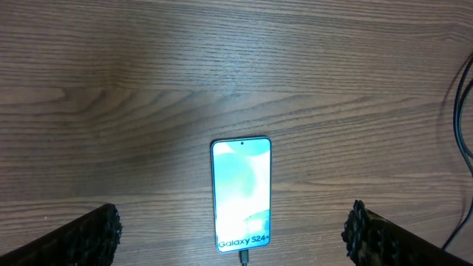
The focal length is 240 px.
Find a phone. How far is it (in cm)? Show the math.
Pixel: (240, 154)
Edges: (214, 196), (270, 192)
Apparent span = √((270 - 214)² + (196 - 192)²) = 56 px
Physical span ≈ 7.4 cm
Depth = focal length · physical span / apparent span = 240 · 7.4 / 56 = 31.7 cm
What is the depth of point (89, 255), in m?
0.081
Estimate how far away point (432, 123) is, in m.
0.360
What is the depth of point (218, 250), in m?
0.321
